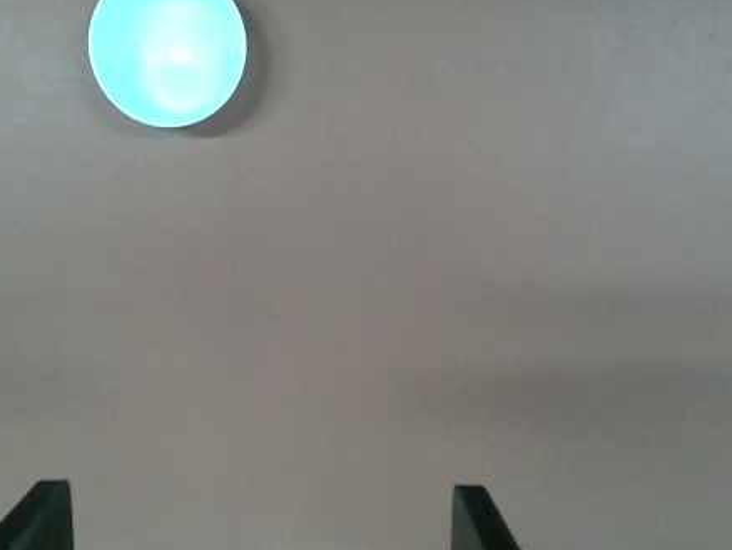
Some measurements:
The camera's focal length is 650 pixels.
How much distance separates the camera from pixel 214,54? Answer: The distance from the camera to pixel 214,54 is 50.9 cm.
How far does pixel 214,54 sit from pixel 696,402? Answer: Pixel 214,54 lies at a distance from pixel 696,402 of about 49.9 cm.
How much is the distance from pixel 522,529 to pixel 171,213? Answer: The distance of pixel 522,529 from pixel 171,213 is about 41.3 cm.
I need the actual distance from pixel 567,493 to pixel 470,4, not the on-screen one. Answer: The estimated distance from pixel 470,4 to pixel 567,493 is 42.4 cm.
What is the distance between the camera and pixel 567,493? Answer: The range from the camera to pixel 567,493 is 58.6 cm.
